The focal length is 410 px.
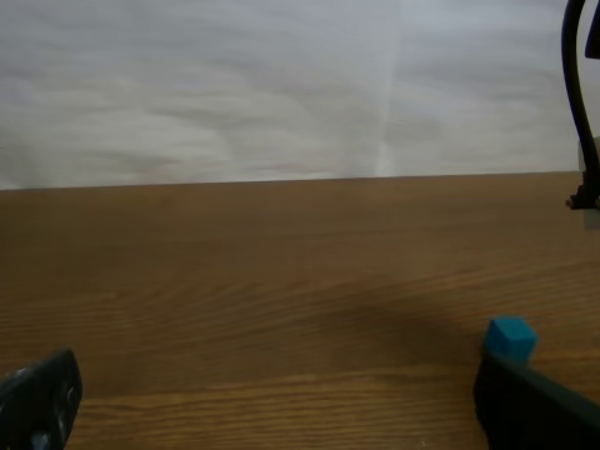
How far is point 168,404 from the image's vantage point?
28.4cm

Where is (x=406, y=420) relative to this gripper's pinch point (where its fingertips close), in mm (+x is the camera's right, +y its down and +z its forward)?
(79, 100, 189)

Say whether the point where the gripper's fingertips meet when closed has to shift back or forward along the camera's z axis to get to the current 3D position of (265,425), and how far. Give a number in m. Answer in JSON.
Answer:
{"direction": "forward", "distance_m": 0.178}

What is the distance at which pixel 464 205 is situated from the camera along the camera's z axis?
60.1 cm

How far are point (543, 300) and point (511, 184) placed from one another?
1.060 feet

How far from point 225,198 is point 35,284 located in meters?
0.269

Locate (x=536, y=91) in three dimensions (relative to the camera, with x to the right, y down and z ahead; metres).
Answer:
(0.374, -0.211, 0.661)

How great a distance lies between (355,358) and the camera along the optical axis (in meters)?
0.332

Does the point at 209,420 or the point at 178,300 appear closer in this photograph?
the point at 209,420

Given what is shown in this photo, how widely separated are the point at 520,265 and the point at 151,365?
0.401 m

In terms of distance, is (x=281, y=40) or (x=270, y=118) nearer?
(x=281, y=40)

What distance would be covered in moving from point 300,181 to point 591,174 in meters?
0.454

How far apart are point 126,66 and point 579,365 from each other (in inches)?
23.26

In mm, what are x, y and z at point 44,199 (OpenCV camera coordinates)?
(-367, -37, 557)

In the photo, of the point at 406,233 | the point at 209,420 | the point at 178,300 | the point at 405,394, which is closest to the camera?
the point at 209,420

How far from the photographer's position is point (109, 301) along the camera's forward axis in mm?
375

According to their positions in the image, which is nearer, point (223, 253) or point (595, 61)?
point (223, 253)

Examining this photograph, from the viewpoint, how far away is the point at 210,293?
396mm

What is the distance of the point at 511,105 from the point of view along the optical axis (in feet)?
2.180

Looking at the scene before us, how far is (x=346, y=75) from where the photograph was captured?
0.591 meters

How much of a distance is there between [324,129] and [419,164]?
0.582 feet

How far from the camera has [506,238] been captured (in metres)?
0.522

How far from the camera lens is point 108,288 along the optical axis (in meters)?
0.392

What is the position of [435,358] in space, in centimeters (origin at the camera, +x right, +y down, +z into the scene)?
(11.1, 10.9, 33.8)

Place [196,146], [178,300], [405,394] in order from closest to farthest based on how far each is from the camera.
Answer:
[405,394] < [178,300] < [196,146]

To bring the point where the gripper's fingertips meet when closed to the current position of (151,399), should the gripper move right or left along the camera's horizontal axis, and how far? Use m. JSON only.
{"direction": "left", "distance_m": 0.102}

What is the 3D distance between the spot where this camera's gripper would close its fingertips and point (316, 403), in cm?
21.9
